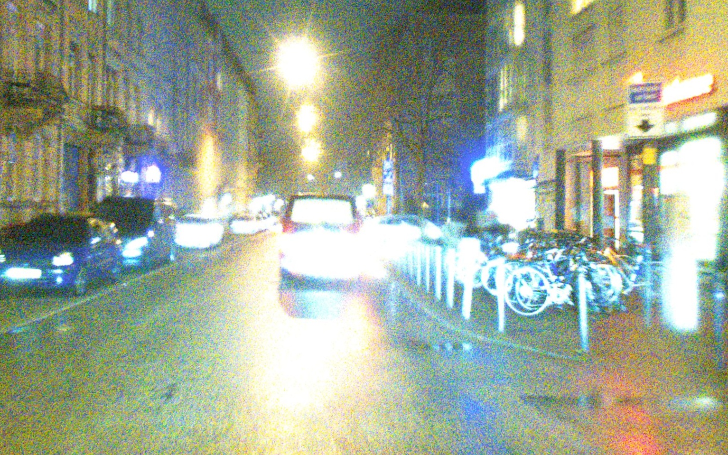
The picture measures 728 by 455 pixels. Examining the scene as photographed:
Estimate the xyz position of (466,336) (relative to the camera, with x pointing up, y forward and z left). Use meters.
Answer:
(-1.34, 10.04, -1.33)

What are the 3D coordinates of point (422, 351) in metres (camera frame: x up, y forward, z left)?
(-1.34, 8.78, -0.66)

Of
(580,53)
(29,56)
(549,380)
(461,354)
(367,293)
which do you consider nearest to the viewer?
(549,380)

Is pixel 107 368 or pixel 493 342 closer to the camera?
pixel 107 368

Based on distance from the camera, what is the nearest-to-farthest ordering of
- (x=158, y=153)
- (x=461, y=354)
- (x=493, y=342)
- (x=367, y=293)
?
(x=461, y=354) < (x=493, y=342) < (x=367, y=293) < (x=158, y=153)

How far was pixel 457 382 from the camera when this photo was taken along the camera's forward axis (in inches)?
286

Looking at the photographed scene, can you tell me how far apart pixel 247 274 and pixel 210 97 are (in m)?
46.7

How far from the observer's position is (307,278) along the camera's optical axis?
53.3 feet

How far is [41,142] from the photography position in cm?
2521

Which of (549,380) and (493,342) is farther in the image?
(493,342)

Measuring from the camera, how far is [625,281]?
12452 millimetres

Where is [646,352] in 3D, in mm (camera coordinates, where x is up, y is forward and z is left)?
(-1333, 8783, -3168)

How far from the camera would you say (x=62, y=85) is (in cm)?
2317

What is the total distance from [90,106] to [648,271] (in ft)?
80.1

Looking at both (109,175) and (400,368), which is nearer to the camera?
(400,368)

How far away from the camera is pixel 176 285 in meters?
16.2

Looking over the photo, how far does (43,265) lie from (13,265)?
513 mm

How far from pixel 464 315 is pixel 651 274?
11.2ft

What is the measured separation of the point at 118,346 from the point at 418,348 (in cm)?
353

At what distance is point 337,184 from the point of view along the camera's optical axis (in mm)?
16495

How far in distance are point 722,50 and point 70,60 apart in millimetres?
21901

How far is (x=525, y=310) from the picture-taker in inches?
471

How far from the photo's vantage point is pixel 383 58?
31.7 metres
